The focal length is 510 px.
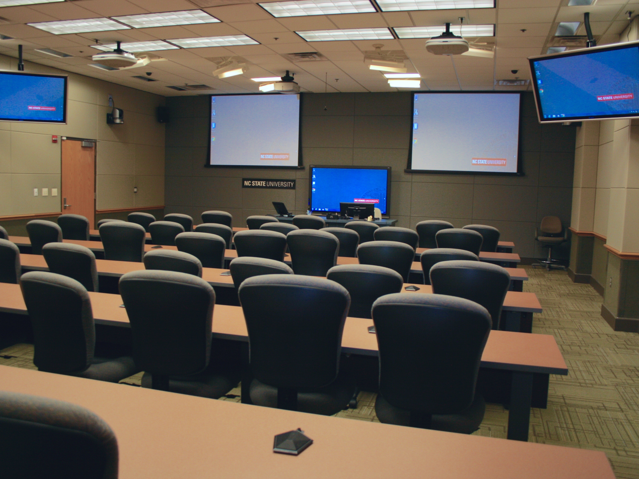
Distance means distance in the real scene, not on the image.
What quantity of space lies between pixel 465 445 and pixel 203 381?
4.98 ft

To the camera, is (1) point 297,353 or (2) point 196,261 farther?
(2) point 196,261

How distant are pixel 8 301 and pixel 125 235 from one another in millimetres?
2069

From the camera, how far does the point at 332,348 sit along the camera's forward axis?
2185 millimetres

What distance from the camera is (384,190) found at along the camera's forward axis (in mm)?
10246

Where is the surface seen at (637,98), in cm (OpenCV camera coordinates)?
(285, -127, 460)

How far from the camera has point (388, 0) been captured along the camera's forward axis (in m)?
5.26

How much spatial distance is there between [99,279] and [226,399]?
165 centimetres

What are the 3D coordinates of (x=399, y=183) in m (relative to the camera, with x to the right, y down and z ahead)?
(1.62, -1.12, 10.27)

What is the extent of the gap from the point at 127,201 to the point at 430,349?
31.7ft

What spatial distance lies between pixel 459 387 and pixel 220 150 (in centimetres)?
1000

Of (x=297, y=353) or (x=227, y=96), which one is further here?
(x=227, y=96)

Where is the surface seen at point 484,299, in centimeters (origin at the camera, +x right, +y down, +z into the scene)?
(92, 33, 284)

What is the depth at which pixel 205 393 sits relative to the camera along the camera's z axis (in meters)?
2.48

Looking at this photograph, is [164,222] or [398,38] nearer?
[164,222]

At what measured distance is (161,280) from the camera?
7.36 ft

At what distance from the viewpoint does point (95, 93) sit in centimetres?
950

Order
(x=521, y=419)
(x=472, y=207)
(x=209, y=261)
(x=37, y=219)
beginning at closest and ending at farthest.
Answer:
(x=521, y=419) < (x=209, y=261) < (x=37, y=219) < (x=472, y=207)

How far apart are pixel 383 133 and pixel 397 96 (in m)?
0.77

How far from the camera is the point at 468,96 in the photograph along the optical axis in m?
9.71

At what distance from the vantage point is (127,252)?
4981 millimetres

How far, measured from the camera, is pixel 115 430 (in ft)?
4.59

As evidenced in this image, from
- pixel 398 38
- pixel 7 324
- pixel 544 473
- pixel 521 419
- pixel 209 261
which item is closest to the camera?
pixel 544 473
